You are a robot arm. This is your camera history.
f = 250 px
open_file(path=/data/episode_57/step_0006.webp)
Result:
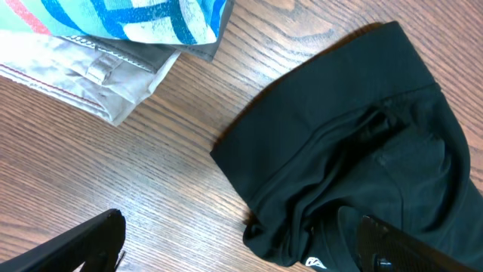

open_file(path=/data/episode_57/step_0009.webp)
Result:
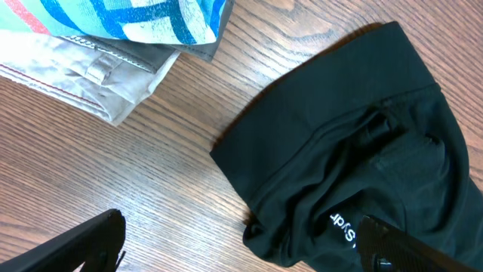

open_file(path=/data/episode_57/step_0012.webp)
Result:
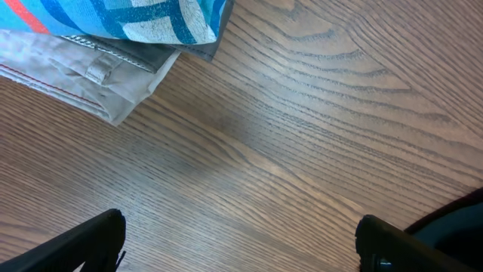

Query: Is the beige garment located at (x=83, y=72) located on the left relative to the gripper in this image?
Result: yes
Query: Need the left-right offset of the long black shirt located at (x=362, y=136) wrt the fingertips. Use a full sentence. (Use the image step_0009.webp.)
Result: To be in line with the long black shirt located at (x=362, y=136), the fingertips should slide 0.102 m right.
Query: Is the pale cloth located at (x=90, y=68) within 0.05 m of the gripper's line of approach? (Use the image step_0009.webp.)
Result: no
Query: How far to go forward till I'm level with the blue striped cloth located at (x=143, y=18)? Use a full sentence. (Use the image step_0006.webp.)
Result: The approach-axis offset between the TCP and the blue striped cloth located at (x=143, y=18) is 0.053 m.
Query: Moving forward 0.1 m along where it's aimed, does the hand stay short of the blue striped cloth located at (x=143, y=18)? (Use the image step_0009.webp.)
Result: no
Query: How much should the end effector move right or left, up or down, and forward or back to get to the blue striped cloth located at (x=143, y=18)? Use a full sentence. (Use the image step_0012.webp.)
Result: Relative to the gripper's fingertips, the blue striped cloth located at (x=143, y=18) is positioned 0.045 m left, 0.072 m up and 0.055 m forward.
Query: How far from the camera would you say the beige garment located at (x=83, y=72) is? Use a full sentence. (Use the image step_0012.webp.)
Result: The photo places the beige garment located at (x=83, y=72) at a depth of 0.158 m.
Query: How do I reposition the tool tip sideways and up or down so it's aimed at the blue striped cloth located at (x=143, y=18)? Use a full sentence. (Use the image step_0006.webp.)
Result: For the TCP to aim directly at the blue striped cloth located at (x=143, y=18), the required in-plane correction is 0.044 m left and 0.072 m up.
